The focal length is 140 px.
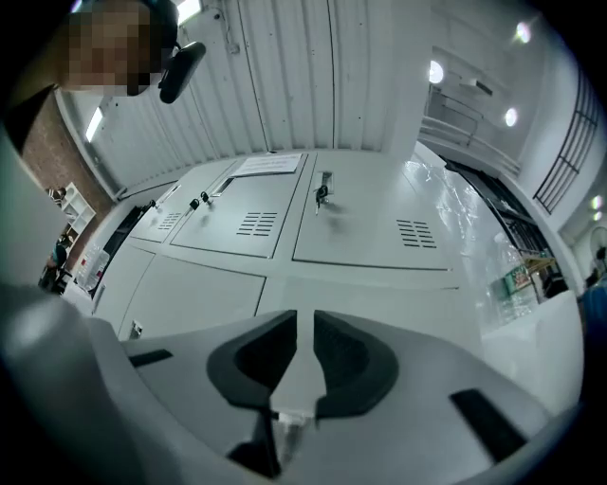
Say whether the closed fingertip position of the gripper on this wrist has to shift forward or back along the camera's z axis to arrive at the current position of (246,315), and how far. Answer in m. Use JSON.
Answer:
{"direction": "forward", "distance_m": 0.056}

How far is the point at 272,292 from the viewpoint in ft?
0.594

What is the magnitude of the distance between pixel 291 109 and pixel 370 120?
0.765 m

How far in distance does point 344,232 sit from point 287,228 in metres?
0.097

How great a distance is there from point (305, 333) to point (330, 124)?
1.636 meters

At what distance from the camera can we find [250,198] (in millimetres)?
320

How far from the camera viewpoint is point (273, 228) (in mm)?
251

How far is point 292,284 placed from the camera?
18.5 cm

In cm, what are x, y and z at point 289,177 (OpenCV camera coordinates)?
(-3.5, -16.7, 36.3)

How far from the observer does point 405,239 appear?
21.4 centimetres

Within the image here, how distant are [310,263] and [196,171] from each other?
0.675 m

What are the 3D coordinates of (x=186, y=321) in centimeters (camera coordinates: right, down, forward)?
(-16.9, 11.9, 15.7)

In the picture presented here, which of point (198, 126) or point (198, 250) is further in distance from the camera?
point (198, 126)

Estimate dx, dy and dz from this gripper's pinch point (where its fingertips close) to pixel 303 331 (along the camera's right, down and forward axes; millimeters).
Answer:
(8, 52, 42)

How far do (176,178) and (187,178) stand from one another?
1.962 meters

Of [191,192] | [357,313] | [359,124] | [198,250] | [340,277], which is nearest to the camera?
[357,313]

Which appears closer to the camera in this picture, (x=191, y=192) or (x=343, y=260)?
(x=343, y=260)

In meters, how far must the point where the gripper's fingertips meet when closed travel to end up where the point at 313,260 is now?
0.104

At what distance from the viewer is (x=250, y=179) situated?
0.382 metres

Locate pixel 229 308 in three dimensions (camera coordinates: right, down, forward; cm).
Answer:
(-9.8, 9.2, 17.0)

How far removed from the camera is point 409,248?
7.94 inches

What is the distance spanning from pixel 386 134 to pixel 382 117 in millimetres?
179

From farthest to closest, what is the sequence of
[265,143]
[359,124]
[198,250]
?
[265,143] → [359,124] → [198,250]

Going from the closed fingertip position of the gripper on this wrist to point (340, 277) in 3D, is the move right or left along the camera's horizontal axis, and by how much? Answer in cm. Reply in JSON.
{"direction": "right", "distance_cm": 5.7}

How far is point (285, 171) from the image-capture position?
0.380 meters

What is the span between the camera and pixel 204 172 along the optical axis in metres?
0.489

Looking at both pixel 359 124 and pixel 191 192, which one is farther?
pixel 359 124
